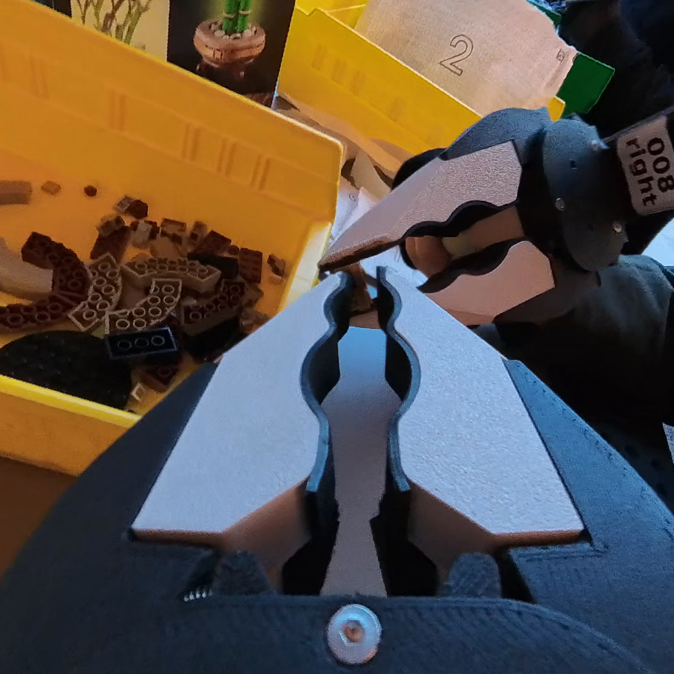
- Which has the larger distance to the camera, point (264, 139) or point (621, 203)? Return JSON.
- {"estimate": "point (264, 139)"}
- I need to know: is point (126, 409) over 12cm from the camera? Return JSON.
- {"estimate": true}
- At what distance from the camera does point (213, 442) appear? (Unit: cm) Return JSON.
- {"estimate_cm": 8.1}
